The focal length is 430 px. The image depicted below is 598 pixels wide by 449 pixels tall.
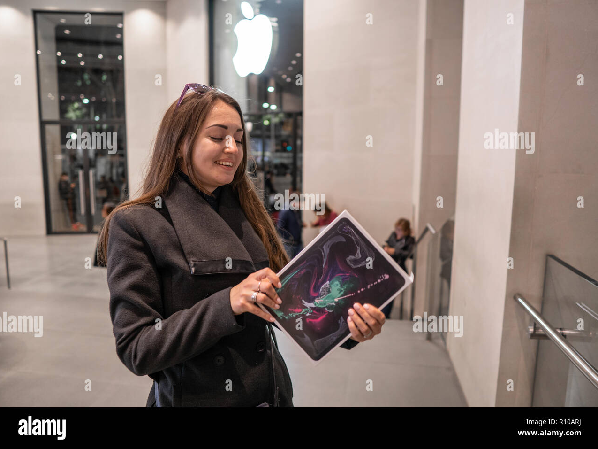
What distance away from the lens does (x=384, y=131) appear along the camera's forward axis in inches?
289

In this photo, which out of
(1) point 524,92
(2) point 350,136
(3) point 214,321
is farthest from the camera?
(2) point 350,136

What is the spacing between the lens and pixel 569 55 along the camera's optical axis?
223cm

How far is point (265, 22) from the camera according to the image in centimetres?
914

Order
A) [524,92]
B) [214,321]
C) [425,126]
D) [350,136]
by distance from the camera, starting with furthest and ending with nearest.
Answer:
[350,136] > [425,126] > [524,92] > [214,321]

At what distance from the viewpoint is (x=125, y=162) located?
11.4 m

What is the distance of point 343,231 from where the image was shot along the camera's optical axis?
121 centimetres

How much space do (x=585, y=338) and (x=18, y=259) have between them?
29.6 feet

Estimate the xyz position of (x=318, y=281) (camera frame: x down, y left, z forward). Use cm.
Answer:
(16, -6, 123)

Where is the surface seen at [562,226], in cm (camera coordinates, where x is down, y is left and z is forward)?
(1, -145, 235)

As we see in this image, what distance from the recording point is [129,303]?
3.69 feet

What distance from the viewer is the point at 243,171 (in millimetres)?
1483

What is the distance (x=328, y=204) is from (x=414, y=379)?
4.85 metres

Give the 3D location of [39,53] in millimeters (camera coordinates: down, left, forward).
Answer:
(-4283, 6499, 10714)

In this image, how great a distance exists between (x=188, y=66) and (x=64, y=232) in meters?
5.51

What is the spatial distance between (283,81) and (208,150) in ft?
28.3

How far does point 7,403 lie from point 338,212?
5937 millimetres

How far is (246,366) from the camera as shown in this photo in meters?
1.30

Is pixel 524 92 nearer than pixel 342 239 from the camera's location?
No

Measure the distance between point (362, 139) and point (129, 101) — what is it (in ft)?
21.5

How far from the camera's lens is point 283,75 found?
370 inches

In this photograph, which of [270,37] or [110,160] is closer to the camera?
[270,37]

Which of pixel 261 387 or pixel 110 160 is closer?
pixel 261 387
